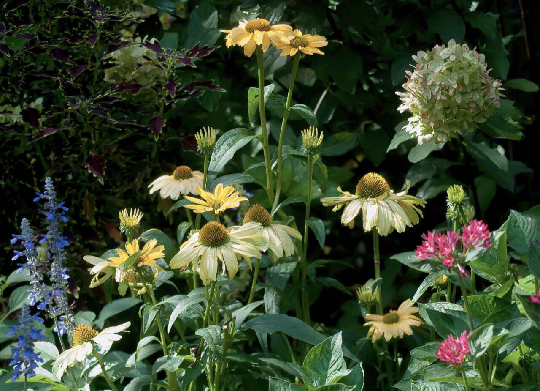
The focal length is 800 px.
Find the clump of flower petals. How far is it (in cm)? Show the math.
Position in the image: (447, 92)
Edge pixels: (409, 132), (483, 54)
Apparent span = √((483 - 409)² + (132 - 54)²) = 108 px
Actual span ≈ 11.8 cm
Depth = focal length · actual span / apparent span = 800 · 11.8 / 108 = 87.4 cm
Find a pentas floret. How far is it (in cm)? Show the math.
Position in the image: (453, 348)
Edge pixels: (440, 359), (471, 333)
Apparent span = √((471 - 440)² + (359 - 333)²) = 40 px
Actual span ≈ 3.5 cm
Depth = focal length · actual span / apparent span = 800 · 3.5 / 40 = 70.0 cm
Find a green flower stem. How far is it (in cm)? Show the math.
Position in the image: (305, 249)
Edge pixels: (305, 322), (310, 153)
Apparent span = √((310 - 305)² + (322 - 153)²) = 169 px
Actual span ≈ 20.5 cm
Depth = focal length · actual span / apparent span = 800 · 20.5 / 169 = 97.0 cm
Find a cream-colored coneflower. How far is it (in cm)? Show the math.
Position in the image: (378, 206)
Edge pixels: (322, 198), (421, 212)
Apparent span = √((421 - 322)² + (212 - 198)²) = 100 px
Actual span ≈ 11.3 cm
Depth = focal length · actual span / apparent span = 800 · 11.3 / 100 = 90.4 cm
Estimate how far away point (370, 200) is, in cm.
90.9
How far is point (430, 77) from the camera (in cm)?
87.5
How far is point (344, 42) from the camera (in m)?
1.243
